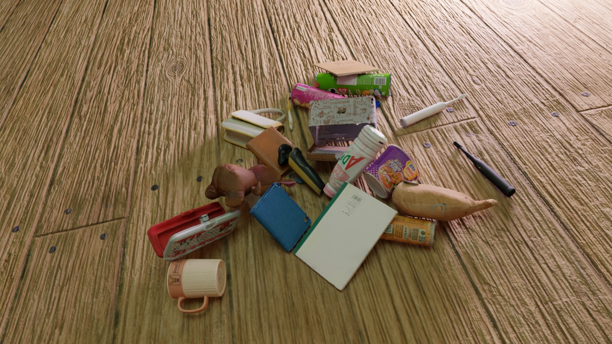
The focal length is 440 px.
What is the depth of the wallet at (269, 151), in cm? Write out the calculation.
Edge pixels: (252, 138), (287, 171)
Actual span ≈ 13.2 cm
Apparent span = √((287 − 252)² + (171 − 138)²) = 48 px
Depth = focal length × actual span / apparent span = 440 × 13.2 / 48 = 121.0 cm
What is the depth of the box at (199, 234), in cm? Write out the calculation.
Edge pixels: (153, 249), (240, 211)
Actual span ≈ 21.3 cm
Apparent span = √((240 − 153)² + (249 − 211)²) = 95 px
Depth = focal length × actual span / apparent span = 440 × 21.3 / 95 = 98.7 cm
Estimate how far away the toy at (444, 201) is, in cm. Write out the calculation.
Edge pixels: (394, 188), (496, 204)
Actual span ≈ 23.1 cm
Apparent span = √((496 − 394)² + (204 − 188)²) = 103 px
Depth = focal length × actual span / apparent span = 440 × 23.1 / 103 = 98.7 cm
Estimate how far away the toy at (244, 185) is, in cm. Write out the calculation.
Edge pixels: (207, 186), (292, 186)
Actual span ≈ 20.9 cm
Apparent span = 292 − 207 = 85 px
Depth = focal length × actual span / apparent span = 440 × 20.9 / 85 = 108.2 cm
